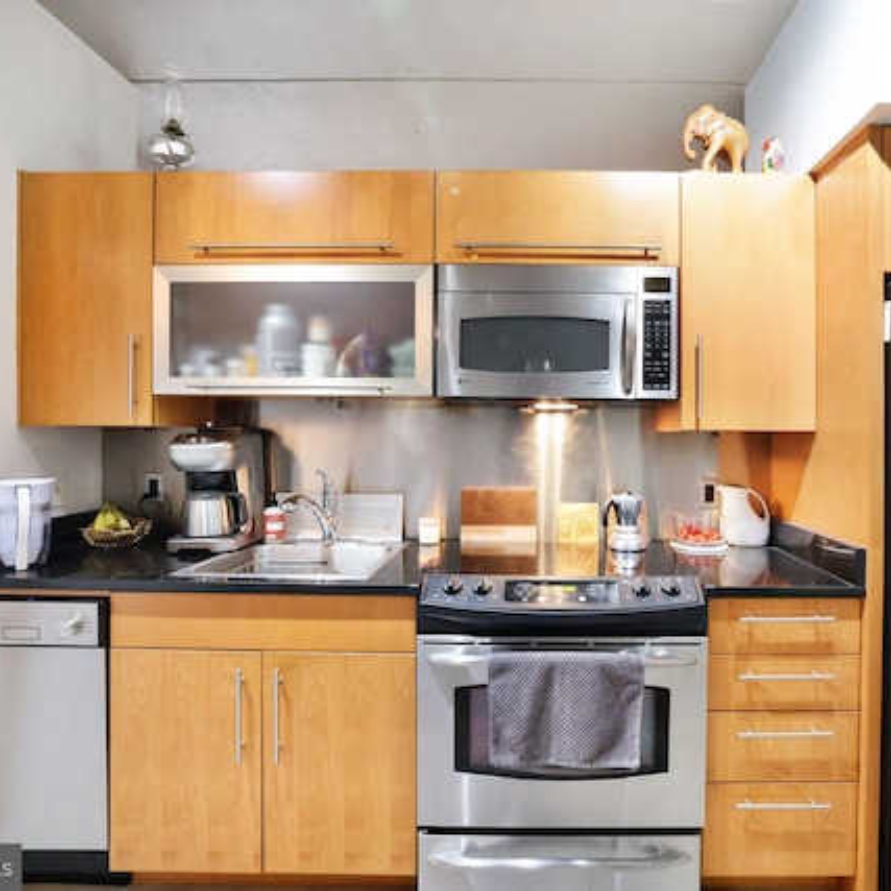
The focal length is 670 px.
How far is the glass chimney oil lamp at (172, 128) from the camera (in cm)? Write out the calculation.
Opposite edges: (166, 67), (183, 167)
Actual size ≈ 34.4 cm
Size in the image = √((183 − 166)² + (167 − 67)²) = 101 px
Depth = focal length × actual size / size in the image = 670 × 34.4 / 101 = 228.2 cm
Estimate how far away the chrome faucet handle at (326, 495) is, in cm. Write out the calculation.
Opposite edges: (324, 470), (331, 520)
Actual size ≈ 18.6 cm
Size in the image = √((331 − 324)² + (520 − 470)²) = 50 px
Depth = focal length × actual size / size in the image = 670 × 18.6 / 50 = 249.2 cm
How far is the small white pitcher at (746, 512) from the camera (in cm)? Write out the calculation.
Opposite edges: (743, 486), (743, 547)
Actual size ≈ 21.8 cm
Size in the image = 547 − 486 = 61 px
Depth = focal length × actual size / size in the image = 670 × 21.8 / 61 = 239.4 cm
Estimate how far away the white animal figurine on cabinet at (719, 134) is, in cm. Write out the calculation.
Opposite edges: (709, 104), (709, 171)
Actual size ≈ 22.2 cm
Size in the image = 171 − 104 = 67 px
Depth = focal length × actual size / size in the image = 670 × 22.2 / 67 = 222.0 cm
